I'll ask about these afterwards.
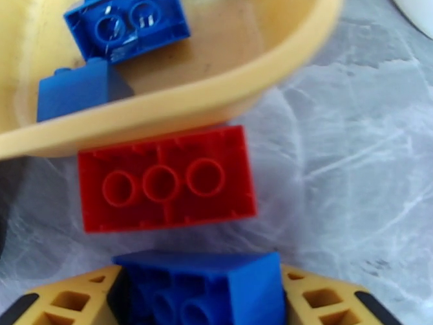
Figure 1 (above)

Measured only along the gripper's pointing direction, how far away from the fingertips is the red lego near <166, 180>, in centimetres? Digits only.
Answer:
2.2
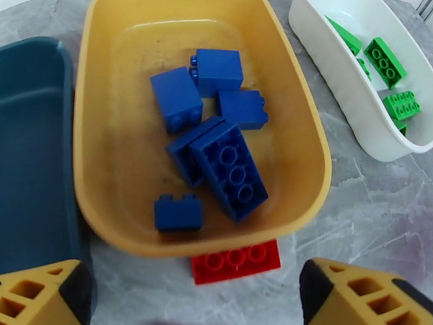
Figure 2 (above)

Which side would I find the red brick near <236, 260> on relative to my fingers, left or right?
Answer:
right
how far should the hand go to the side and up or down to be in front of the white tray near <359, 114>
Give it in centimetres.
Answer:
right: 15.4 and up: 0.6
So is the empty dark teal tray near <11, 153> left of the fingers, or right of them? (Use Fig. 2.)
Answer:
left
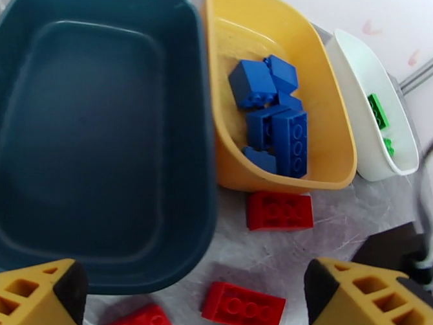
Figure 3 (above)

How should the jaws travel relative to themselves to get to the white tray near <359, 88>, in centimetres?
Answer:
right: 21.4, up: 0.8 and forward: 24.4
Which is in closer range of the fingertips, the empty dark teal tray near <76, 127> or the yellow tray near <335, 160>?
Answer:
empty dark teal tray
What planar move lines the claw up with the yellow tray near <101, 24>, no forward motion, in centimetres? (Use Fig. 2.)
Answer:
left: 8.9 and up: 7.9
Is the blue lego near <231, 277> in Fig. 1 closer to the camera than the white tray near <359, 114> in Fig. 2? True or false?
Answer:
true
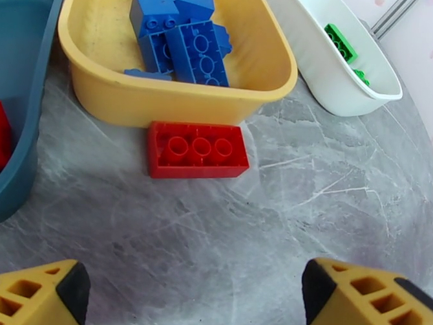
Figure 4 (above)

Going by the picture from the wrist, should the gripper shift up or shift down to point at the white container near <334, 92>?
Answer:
up
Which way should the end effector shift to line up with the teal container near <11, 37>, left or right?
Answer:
left
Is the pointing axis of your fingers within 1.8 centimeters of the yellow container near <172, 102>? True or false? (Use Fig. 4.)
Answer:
false
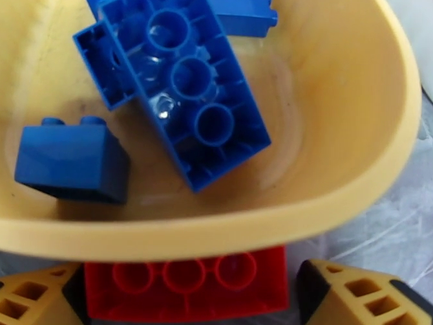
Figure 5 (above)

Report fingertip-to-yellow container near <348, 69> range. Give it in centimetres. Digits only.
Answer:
8.8
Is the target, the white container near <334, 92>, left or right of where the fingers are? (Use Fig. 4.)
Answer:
right
